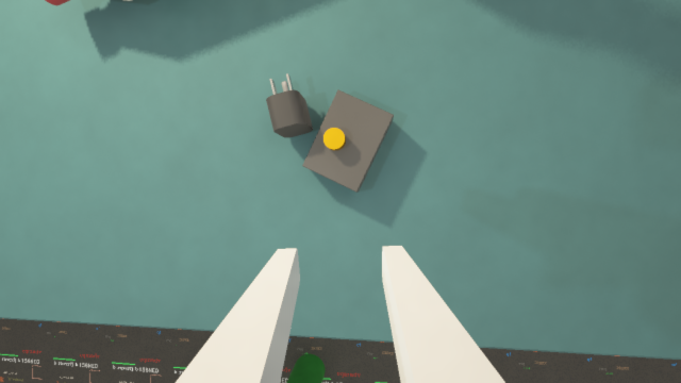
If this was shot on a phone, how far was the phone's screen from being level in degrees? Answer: Roughly 6 deg
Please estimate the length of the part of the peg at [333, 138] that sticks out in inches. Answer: Roughly 0.4 inches
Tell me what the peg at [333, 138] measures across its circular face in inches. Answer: Roughly 0.6 inches
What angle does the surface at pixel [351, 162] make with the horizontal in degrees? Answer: Roughly 0 deg
